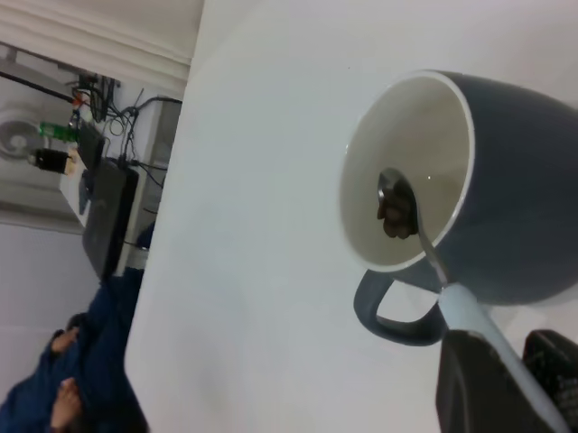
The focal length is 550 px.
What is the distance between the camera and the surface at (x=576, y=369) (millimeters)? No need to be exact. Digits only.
104

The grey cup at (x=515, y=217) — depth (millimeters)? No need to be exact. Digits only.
183

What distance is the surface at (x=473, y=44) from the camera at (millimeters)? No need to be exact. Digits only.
300

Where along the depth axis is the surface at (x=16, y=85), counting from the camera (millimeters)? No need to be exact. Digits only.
2524

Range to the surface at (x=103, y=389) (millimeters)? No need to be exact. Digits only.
1831

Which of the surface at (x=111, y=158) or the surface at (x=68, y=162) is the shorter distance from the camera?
surface at (x=111, y=158)

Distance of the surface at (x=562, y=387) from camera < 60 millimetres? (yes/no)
no

